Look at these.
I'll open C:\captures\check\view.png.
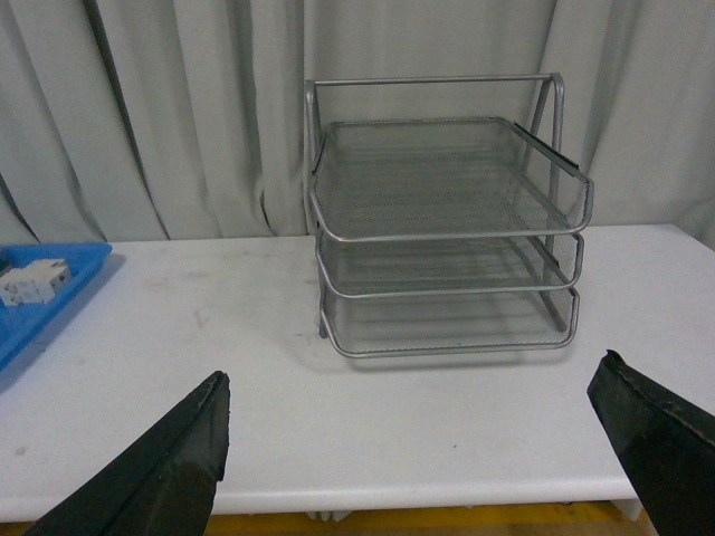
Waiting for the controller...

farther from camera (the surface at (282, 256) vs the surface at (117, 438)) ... the surface at (282, 256)
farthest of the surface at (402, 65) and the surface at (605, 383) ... the surface at (402, 65)
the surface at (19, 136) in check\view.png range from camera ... 63.2 centimetres
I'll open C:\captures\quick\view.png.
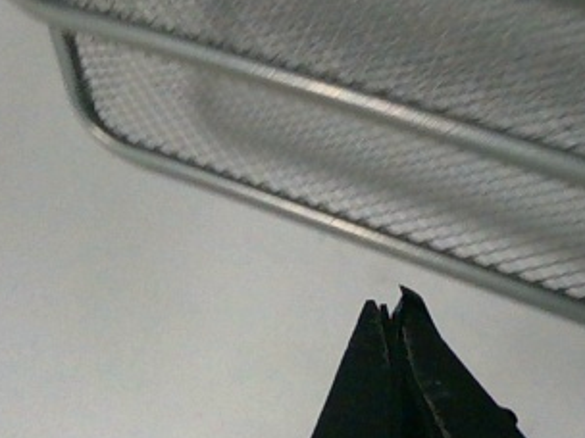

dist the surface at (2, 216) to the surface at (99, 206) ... 3.7 centimetres
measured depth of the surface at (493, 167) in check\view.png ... 69.5 centimetres
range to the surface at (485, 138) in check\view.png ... 66.9 centimetres
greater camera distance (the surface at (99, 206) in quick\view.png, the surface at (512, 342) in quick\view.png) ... the surface at (99, 206) in quick\view.png
